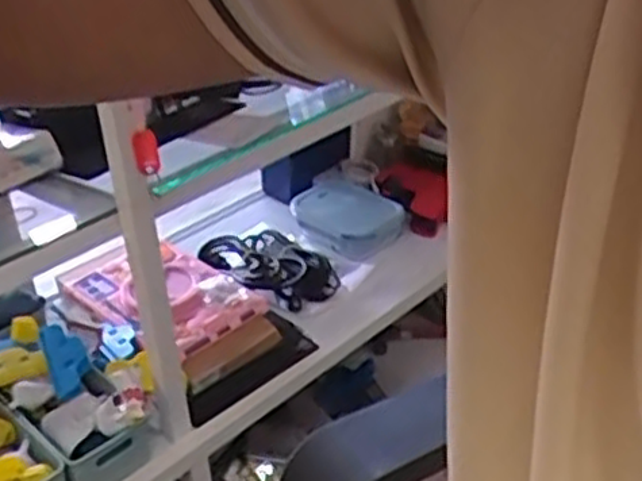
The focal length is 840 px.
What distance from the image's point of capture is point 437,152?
1468 mm

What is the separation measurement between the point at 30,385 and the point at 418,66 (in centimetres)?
84.3

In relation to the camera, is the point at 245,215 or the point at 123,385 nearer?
the point at 123,385

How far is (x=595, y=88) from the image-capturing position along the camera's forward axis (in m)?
0.205

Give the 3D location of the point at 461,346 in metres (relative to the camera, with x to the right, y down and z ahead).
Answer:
(0.044, 0.033, 0.262)

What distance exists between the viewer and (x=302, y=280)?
1.224 meters

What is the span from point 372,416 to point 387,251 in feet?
2.565

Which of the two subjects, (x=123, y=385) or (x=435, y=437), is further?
(x=123, y=385)

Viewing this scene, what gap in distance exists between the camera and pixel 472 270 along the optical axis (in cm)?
24.9

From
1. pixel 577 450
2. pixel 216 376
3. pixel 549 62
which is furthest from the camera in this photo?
pixel 216 376

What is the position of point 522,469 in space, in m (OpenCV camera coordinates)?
(0.063, 0.072, 0.263)

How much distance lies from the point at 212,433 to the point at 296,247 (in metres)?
0.353

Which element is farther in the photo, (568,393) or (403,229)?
(403,229)

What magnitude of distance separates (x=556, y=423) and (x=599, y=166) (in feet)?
0.237

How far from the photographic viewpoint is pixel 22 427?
0.940 m

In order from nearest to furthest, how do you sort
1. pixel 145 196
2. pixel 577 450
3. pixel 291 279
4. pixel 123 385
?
pixel 577 450, pixel 145 196, pixel 123 385, pixel 291 279

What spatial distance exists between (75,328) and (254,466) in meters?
0.373

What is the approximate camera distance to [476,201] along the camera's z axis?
0.240 meters

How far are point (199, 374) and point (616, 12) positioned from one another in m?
0.914

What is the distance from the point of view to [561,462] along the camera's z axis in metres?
0.233

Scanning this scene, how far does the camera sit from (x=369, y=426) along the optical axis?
0.536 metres

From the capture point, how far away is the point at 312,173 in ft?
4.760

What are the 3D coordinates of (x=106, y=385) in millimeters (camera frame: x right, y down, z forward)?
(-258, 175, 1010)
